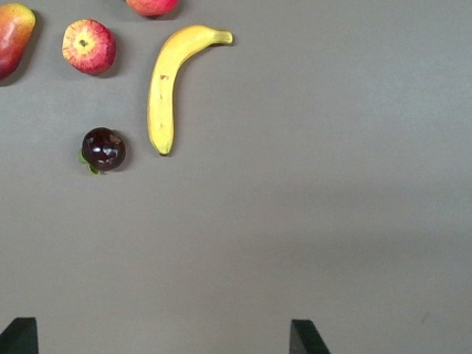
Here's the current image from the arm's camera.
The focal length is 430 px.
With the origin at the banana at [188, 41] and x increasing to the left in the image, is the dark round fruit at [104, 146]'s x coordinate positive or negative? Positive.
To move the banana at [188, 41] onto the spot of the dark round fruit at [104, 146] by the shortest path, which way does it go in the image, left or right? Left.
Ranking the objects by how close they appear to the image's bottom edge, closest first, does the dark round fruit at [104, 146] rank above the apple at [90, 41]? Yes.
